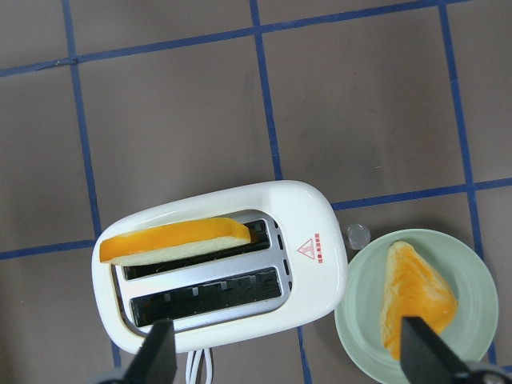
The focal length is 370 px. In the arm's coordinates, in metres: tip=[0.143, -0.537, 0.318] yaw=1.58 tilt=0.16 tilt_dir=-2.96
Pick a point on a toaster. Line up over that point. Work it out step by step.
Toaster: at (273, 284)
Where the gripper would land: (278, 268)
Gap right in the picture ≈ -0.005 m
Gap up in the picture ≈ -0.019 m
Picture right, in the arm's axes = (cos(yaw), sin(yaw)) = (cos(1.58), sin(1.58)) = (-0.009, 1.000)
Picture up, in the arm's axes = (-sin(yaw), cos(yaw)) = (-1.000, -0.009)
Move = gap right × picture right + gap up × picture up = -0.005 × (-0.009, 1.000) + (-0.019) × (-1.000, -0.009) = (0.019, -0.005) m
Target = tip + move = (0.143, -0.537) + (0.019, -0.005) = (0.162, -0.542) m
Length of the move = √(0.019² + (-0.005)²) = 0.01965 m
Lined up before moving (within 0.02 m)? 0.01965 < 0.02, so yes
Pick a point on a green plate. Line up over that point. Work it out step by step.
Green plate: at (470, 334)
Where the gripper would land: (278, 268)
Gap right in the picture ≈ 0.240 m
Gap up in the picture ≈ -0.111 m
Picture right, in the arm's axes = (cos(yaw), sin(yaw)) = (cos(1.58), sin(1.58)) = (-0.009, 1.000)
Picture up, in the arm's axes = (-sin(yaw), cos(yaw)) = (-1.000, -0.009)
Move = gap right × picture right + gap up × picture up = 0.240 × (-0.009, 1.000) + (-0.111) × (-1.000, -0.009) = (0.109, 0.241) m
Target = tip + move = (0.143, -0.537) + (0.109, 0.241) = (0.252, -0.296) m
Length of the move = √(0.109² + 0.241²) = 0.265 m
Lined up before moving (within 0.02 m)? 0.265 ≥ 0.02, so no
